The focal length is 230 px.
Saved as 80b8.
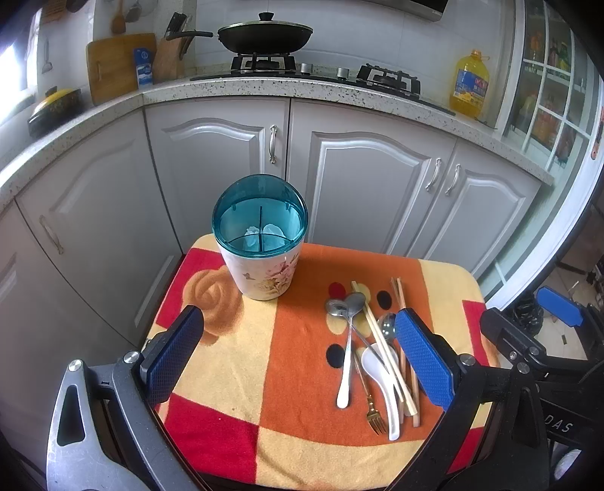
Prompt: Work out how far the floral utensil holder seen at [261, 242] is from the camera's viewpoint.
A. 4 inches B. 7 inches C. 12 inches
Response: C. 12 inches

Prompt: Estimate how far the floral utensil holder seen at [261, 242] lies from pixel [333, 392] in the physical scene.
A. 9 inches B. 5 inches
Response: A. 9 inches

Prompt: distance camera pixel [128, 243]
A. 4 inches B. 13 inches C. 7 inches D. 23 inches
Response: D. 23 inches

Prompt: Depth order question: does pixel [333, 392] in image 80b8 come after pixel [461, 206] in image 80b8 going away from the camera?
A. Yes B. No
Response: B. No

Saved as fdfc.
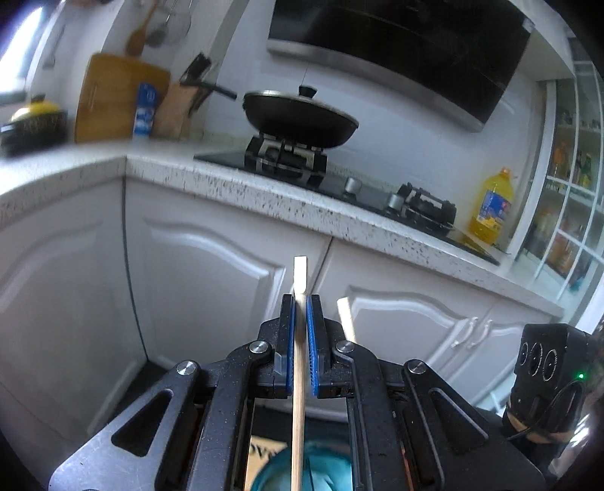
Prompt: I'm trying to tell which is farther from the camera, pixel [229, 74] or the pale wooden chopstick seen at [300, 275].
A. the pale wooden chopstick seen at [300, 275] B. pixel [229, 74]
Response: B. pixel [229, 74]

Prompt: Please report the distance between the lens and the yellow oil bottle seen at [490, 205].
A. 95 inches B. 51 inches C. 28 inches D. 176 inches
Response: C. 28 inches

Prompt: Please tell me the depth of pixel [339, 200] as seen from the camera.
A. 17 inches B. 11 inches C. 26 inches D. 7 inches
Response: A. 17 inches

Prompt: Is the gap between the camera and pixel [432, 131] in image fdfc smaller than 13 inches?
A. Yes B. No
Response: B. No

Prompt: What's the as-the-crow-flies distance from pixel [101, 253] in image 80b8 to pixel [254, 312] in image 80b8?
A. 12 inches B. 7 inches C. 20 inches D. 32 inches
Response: C. 20 inches

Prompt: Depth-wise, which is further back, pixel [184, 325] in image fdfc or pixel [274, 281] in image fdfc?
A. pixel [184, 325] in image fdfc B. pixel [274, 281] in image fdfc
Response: A. pixel [184, 325] in image fdfc

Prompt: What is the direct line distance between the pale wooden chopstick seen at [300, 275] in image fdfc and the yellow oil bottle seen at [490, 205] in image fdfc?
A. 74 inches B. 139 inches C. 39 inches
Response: C. 39 inches

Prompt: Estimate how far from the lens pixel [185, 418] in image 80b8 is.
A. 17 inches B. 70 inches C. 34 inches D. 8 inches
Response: D. 8 inches

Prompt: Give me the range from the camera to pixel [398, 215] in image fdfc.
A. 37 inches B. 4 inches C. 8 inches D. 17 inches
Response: D. 17 inches

